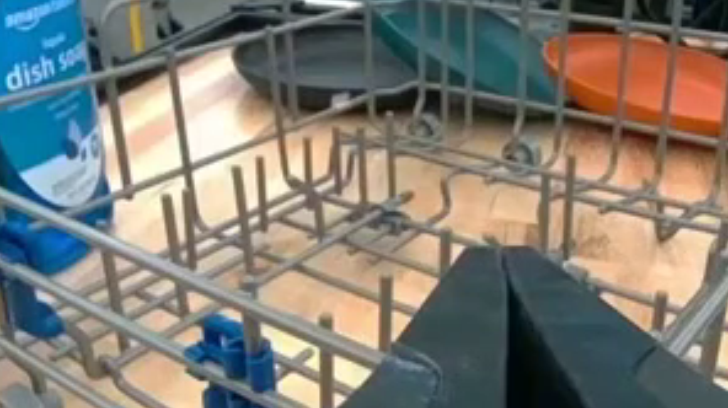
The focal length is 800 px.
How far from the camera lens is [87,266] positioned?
0.429 meters

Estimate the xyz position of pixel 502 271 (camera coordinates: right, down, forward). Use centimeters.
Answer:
(1.7, 0.8, 9.6)

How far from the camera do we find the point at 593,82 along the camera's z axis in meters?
0.617

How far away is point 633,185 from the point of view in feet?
1.715

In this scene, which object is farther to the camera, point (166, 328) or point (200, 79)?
point (200, 79)

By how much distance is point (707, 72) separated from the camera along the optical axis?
67.1cm

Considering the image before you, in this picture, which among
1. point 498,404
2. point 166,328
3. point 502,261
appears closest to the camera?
point 498,404

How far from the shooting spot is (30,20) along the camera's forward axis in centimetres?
37.8

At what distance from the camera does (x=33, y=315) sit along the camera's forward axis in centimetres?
32.1

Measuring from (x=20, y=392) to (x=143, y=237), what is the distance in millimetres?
153

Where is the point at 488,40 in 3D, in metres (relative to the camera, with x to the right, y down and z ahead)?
(0.101, -0.132, 0.633)

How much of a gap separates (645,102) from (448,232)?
23.0 cm

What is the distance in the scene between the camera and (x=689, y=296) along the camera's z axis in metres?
0.411

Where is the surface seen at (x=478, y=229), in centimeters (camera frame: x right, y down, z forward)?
(6.8, 1.5, 46.4)

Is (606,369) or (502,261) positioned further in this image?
(502,261)

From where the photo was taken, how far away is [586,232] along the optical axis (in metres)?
0.470

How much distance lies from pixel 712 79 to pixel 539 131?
7.04 inches

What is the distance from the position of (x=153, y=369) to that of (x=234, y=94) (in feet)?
1.168

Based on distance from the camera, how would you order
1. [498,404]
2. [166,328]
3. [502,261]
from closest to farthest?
1. [498,404]
2. [502,261]
3. [166,328]

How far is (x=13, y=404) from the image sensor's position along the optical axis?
0.312 m

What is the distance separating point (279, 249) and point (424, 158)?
0.384ft

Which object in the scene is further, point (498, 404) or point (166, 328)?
point (166, 328)

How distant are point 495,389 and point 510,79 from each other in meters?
0.561
